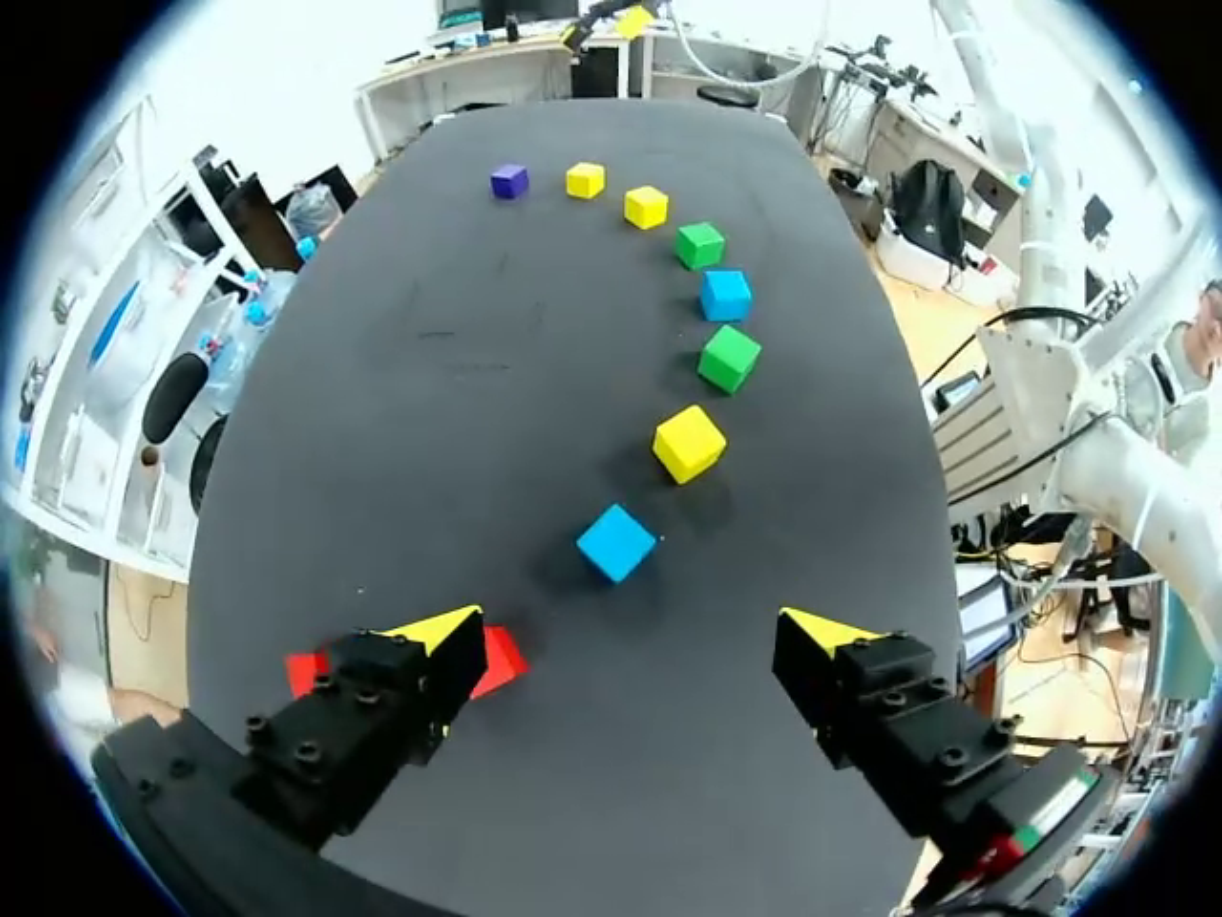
(1) Teleop here, how wide is the green cube located at [728, 358] so I can set the jaws (cm)? A rough figure will do.
Solution: 4
(2) The red cube located at [499, 660] or the green cube located at [728, 358], which one's closer?
Solution: red cube
(3) which of the purple cube located at [506, 182] and the yellow cube located at [688, 446] does the camera see from farther away
Solution: purple cube
